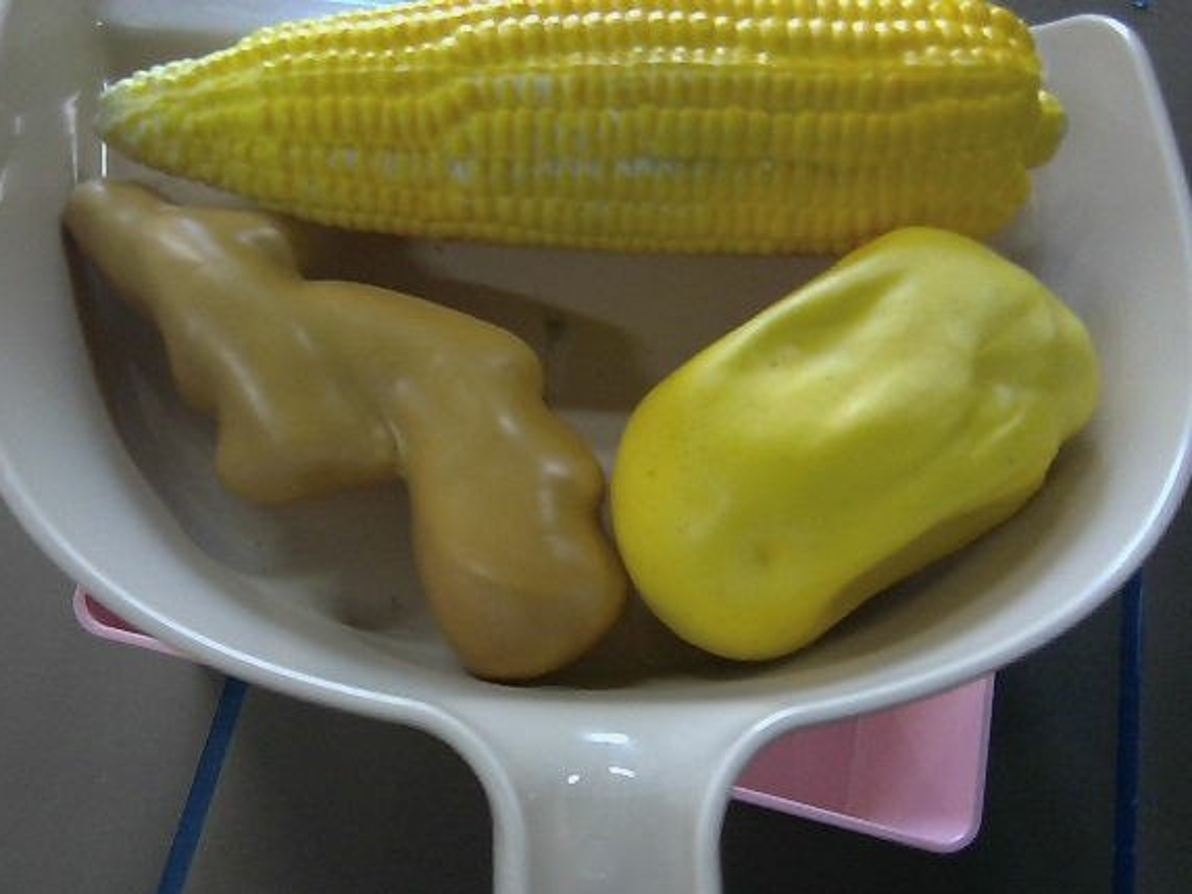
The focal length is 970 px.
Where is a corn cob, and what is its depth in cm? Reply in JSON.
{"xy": [736, 126], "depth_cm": 17.0}
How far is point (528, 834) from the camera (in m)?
0.12
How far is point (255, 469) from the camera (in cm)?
16.3
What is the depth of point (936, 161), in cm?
17.9
